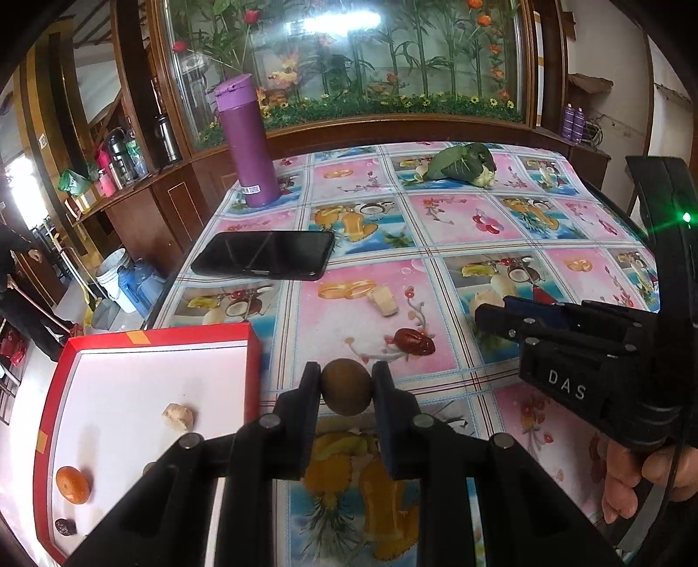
lens-to-red cardboard box near (252, 349) distance (mm): 186
depth gap the point at (219, 413) vs the point at (536, 343) (mm): 75
the point at (298, 176)–the round brown fruit near (346, 386) distance (mm): 454
the round brown fruit near (346, 386) depth (mm): 108
less depth (the point at (523, 271) vs the point at (298, 176)): point at (523, 271)
the point at (153, 295) camera depth (mm): 1256
camera distance difference the point at (213, 99) vs the point at (274, 254) (mm): 634
